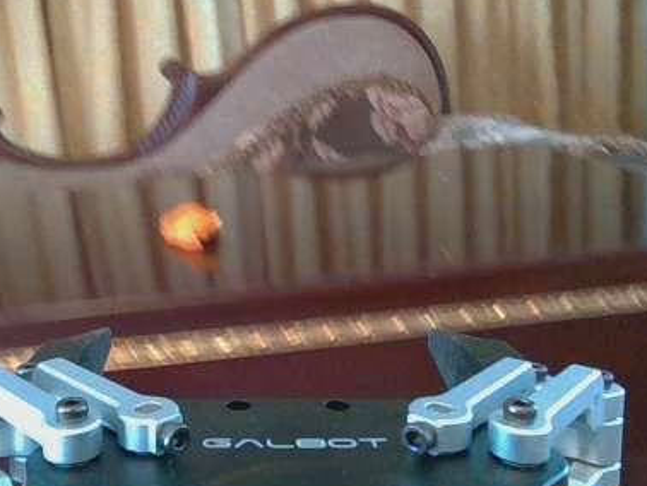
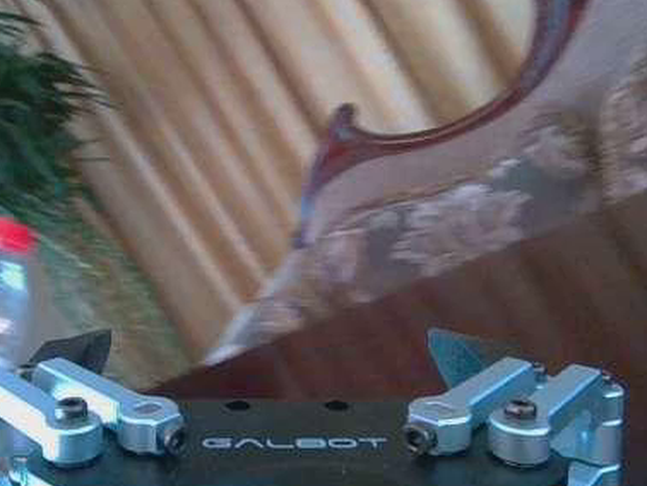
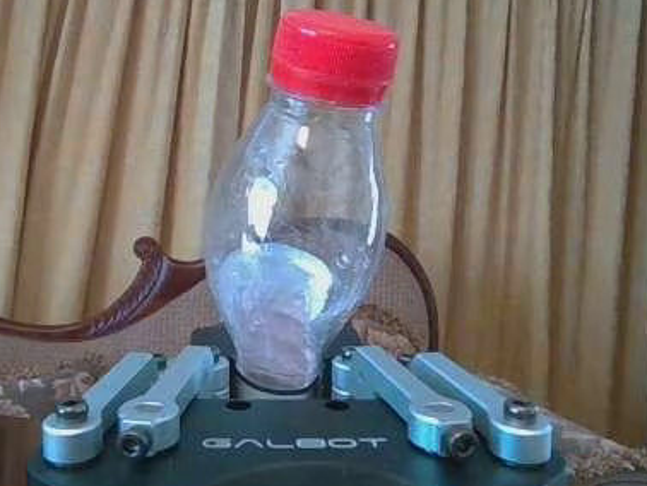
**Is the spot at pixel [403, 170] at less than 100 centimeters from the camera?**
no

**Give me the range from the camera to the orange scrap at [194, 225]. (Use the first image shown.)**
51.9 centimeters

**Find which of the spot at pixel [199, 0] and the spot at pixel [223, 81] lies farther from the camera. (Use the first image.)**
the spot at pixel [199, 0]

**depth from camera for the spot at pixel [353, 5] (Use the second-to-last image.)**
219.0 centimeters

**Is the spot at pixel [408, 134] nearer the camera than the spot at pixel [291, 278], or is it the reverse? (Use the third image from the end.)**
the spot at pixel [291, 278]

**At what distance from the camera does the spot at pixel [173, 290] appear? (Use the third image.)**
180.3 centimeters

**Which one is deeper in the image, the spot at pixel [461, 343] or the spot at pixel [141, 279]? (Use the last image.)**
the spot at pixel [461, 343]

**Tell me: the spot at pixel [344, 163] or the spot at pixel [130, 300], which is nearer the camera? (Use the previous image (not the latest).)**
the spot at pixel [344, 163]

